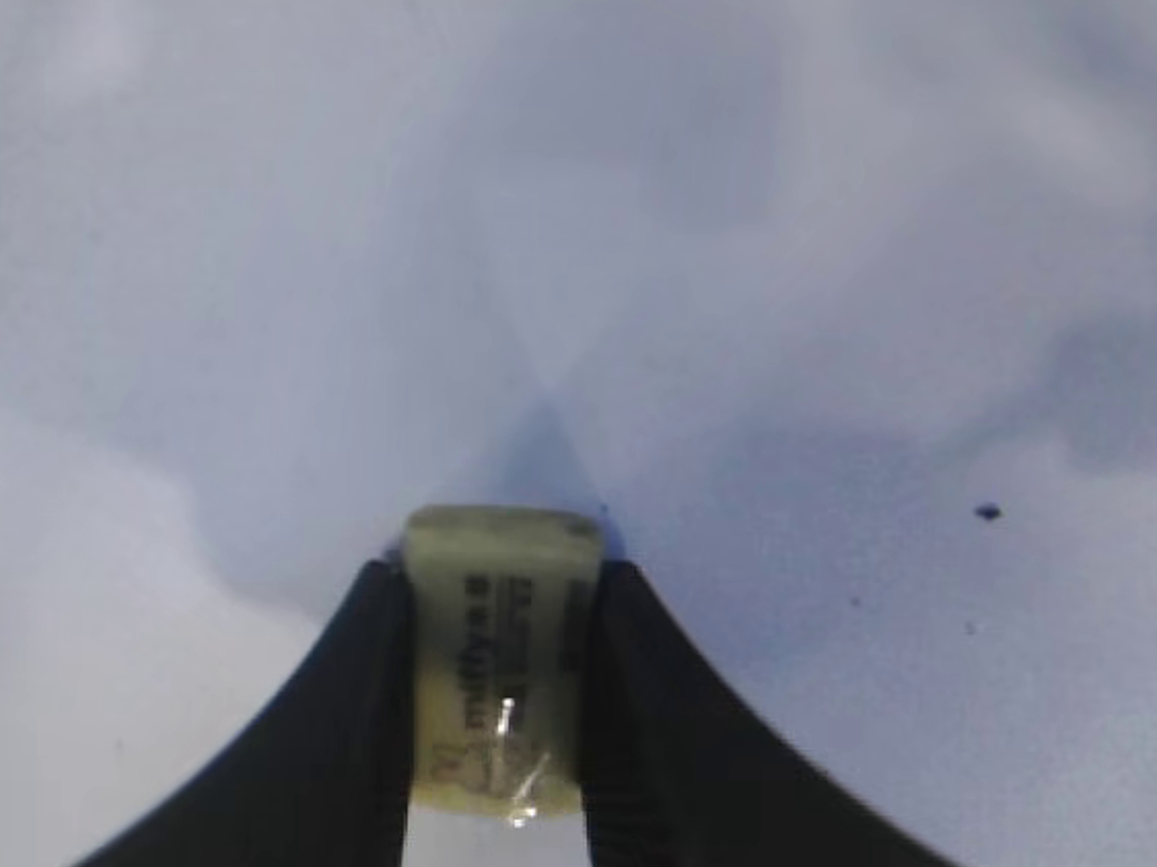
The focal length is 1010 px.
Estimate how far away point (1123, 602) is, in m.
0.111
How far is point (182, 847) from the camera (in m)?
0.067
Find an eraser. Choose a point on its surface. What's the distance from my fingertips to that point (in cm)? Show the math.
Where the fingertips would meet: at (491, 589), depth ~ 12.1 cm
Eraser: at (495, 688), depth ~ 10.8 cm
Ahead = object depth - fingertip depth = 10.8 - 12.1 = -1.3 cm
Right of the fingertips ~ 0.1 cm
Down from the fingertips ~ 0.8 cm
Total distance = sqrt(ahead**2 + right**2 + down**2) = sqrt((-1.3)**2 + 0.1**2 + 0.8**2) = 1.5 cm
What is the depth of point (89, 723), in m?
0.127
